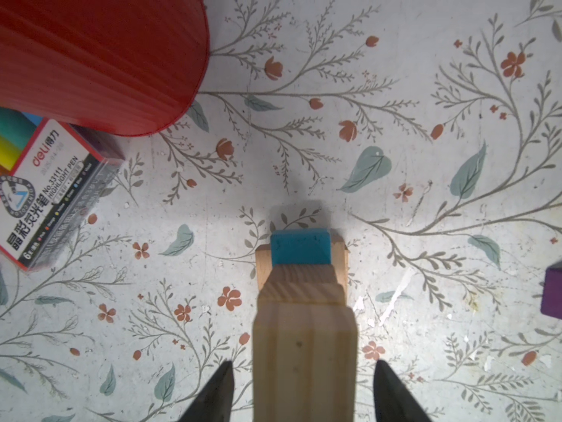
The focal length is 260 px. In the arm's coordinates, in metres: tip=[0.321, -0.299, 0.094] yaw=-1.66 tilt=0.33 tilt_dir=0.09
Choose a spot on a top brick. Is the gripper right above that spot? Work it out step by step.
Top brick: at (304, 381)
Where the gripper would land: (300, 378)
Offset right in the image ≈ 0.003 m
Offset up in the image ≈ 0.015 m
Image right, in the arm's axes = (cos(yaw), sin(yaw)) = (cos(-1.66), sin(-1.66)) = (-0.089, -0.996)
Image up, in the arm's axes = (-sin(yaw), cos(yaw)) = (0.996, -0.089)
Move = offset right × image right + offset up × image up = 0.003 × (-0.089, -0.996) + 0.015 × (0.996, -0.089) = (0.015, -0.004) m
New position = tip + move = (0.321, -0.299) + (0.015, -0.004) = (0.336, -0.303) m
Length of the move = √(0.015² + (-0.004)²) = 0.016 m
Lined up (within 0.02 m)? 0.016 < 0.02, so yes
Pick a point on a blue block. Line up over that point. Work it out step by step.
Blue block: at (300, 247)
Where the gripper would land: (300, 378)
Offset right in the image ≈ -0.001 m
Offset up in the image ≈ 0.038 m
Image right, in the arm's axes = (cos(yaw), sin(yaw)) = (cos(-1.66), sin(-1.66)) = (-0.089, -0.996)
Image up, in the arm's axes = (-sin(yaw), cos(yaw)) = (0.996, -0.089)
Move = offset right × image right + offset up × image up = -0.001 × (-0.089, -0.996) + 0.038 × (0.996, -0.089) = (0.038, -0.002) m
New position = tip + move = (0.321, -0.299) + (0.038, -0.002) = (0.359, -0.301) m
Length of the move = √(0.038² + (-0.002)²) = 0.038 m
Lined up already (within 0.02 m)? 0.038 ≥ 0.02, so no
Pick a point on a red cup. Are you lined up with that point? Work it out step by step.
Red cup: at (66, 59)
Where the gripper would land: (300, 378)
Offset right in the image ≈ -0.080 m
Offset up in the image ≈ 0.106 m
Image right, in the arm's axes = (cos(yaw), sin(yaw)) = (cos(-1.66), sin(-1.66)) = (-0.089, -0.996)
Image up, in the arm's axes = (-sin(yaw), cos(yaw)) = (0.996, -0.089)
Move = offset right × image right + offset up × image up = -0.080 × (-0.089, -0.996) + 0.106 × (0.996, -0.089) = (0.113, 0.070) m
New position = tip + move = (0.321, -0.299) + (0.113, 0.070) = (0.434, -0.229) m
Length of the move = √(0.113² + 0.070²) = 0.133 m
Lined up (within 0.02 m)? 0.133 ≥ 0.02, so no
